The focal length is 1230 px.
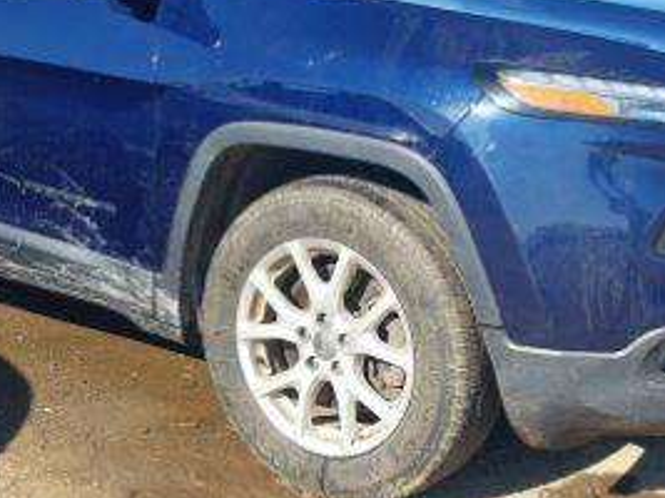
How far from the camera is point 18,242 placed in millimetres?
3684

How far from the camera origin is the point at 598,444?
3.63 m

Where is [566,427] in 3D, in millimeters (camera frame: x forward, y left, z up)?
(2855, -536, -405)

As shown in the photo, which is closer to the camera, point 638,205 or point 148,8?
point 638,205

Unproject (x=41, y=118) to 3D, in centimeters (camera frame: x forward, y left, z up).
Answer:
(349, 83, 37)

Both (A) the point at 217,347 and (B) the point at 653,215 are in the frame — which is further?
(A) the point at 217,347

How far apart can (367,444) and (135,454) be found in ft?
2.67

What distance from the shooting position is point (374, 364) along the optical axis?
123 inches

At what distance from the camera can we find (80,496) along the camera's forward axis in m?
3.35

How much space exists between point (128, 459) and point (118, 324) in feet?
3.77

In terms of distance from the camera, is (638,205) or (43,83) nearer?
(638,205)

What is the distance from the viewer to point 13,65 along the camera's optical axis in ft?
11.6

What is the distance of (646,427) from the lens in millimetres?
2802

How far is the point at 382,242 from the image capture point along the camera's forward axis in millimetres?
2917

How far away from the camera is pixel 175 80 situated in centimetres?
319

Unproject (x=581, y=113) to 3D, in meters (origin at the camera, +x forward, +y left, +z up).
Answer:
(2.68, -0.54, 0.30)

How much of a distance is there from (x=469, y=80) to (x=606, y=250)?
48 centimetres

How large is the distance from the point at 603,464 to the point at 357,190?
1.14m

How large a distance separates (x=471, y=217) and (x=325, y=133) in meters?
0.43

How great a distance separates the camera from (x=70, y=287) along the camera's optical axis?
3634mm

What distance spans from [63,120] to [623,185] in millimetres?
1612
